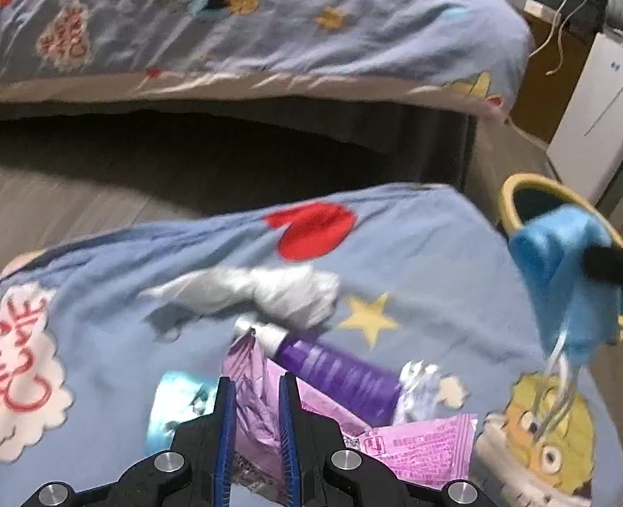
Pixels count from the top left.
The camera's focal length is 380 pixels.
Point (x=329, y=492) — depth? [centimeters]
6.5 centimeters
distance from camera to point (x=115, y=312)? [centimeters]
26.1 centimeters
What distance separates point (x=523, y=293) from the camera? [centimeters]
35.7 centimeters
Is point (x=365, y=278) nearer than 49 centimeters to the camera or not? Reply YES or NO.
YES
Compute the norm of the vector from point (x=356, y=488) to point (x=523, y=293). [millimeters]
366 millimeters
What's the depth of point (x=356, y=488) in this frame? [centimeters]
6.4 centimeters
